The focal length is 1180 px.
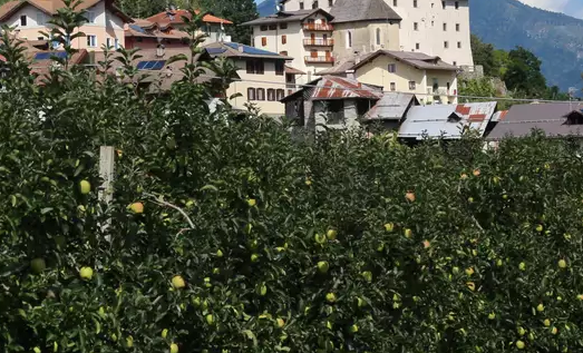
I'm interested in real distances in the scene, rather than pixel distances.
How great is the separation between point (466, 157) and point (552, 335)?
2.91m

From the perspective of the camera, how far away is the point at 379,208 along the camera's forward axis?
1128 centimetres

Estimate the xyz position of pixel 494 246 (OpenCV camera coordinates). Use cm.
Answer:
(226, 78, 1356)

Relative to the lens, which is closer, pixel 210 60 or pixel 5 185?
pixel 5 185

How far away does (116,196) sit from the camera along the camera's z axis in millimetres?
8151

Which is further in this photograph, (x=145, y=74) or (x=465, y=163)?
(x=465, y=163)

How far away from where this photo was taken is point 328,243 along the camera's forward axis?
34.1ft

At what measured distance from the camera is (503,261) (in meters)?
13.4

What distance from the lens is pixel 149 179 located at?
885 cm

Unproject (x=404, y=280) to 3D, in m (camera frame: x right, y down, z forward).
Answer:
(1.08, 0.99, 11.60)

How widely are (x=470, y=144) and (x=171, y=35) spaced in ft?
22.8

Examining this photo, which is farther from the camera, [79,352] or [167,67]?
[167,67]

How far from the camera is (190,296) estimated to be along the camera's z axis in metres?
8.44

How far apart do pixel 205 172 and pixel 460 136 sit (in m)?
8.29

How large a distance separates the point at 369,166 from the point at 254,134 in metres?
3.12

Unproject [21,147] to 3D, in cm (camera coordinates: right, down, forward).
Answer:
(-159, -17, 683)

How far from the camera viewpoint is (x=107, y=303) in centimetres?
759

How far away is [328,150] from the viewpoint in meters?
12.7

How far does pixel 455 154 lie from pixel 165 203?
8.68 meters

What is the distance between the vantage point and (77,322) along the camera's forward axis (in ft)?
23.6

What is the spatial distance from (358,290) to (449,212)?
7.40 feet

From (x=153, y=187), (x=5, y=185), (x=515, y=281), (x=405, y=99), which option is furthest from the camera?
(x=405, y=99)

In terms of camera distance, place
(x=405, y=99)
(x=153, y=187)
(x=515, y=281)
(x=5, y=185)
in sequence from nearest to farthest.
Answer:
(x=5, y=185) < (x=153, y=187) < (x=515, y=281) < (x=405, y=99)
